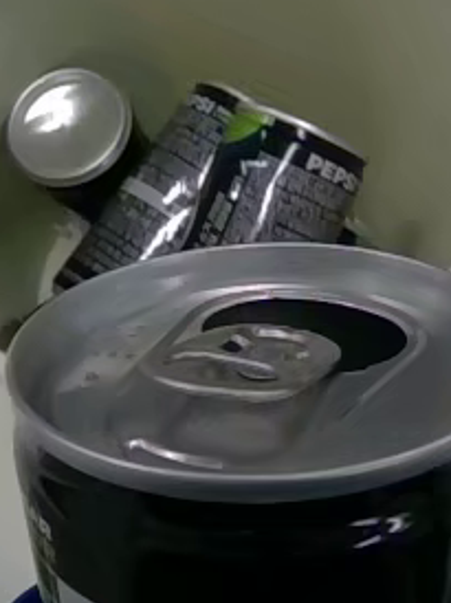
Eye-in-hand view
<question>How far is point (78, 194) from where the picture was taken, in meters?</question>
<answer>0.358</answer>
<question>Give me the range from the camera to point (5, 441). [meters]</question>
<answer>0.417</answer>
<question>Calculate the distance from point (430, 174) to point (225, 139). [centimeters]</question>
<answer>8.4</answer>
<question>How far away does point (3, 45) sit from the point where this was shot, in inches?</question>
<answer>12.8</answer>
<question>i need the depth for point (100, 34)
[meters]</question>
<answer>0.349</answer>
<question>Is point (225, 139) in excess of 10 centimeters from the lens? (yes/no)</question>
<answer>yes</answer>
